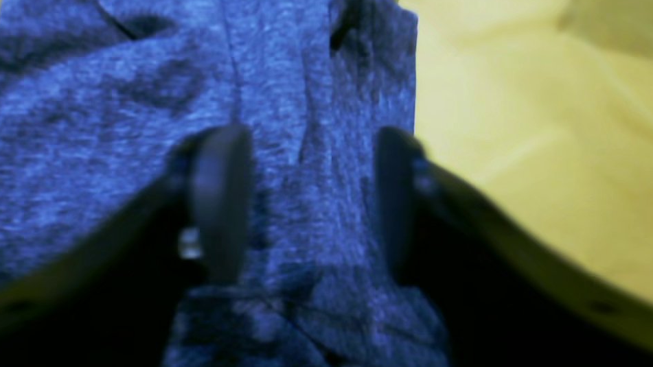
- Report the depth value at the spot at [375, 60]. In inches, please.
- 6.2 in
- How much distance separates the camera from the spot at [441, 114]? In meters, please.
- 0.169 m
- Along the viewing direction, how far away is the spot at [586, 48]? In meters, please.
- 0.171 m
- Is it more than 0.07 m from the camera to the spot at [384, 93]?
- Yes
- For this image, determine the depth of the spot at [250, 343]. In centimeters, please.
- 13.7 cm
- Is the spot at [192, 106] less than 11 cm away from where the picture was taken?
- No
